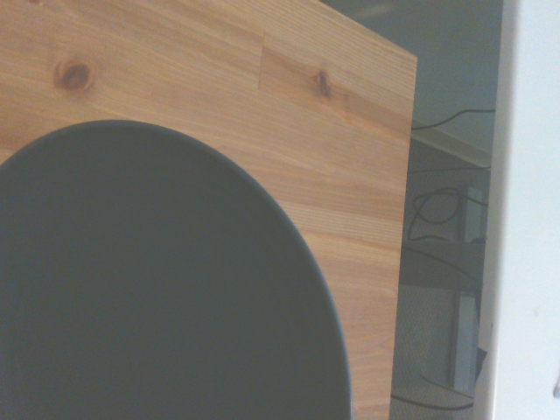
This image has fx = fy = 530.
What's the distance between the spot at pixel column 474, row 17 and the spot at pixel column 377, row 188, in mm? About 655 mm.
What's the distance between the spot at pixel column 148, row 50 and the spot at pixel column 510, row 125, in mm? About 413 mm.
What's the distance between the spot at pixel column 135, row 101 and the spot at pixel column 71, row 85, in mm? About 38 mm.
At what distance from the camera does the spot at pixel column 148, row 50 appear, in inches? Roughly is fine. About 13 in.
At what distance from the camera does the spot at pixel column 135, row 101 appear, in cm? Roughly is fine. About 33 cm.
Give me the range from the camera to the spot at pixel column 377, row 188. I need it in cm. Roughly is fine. About 46 cm.
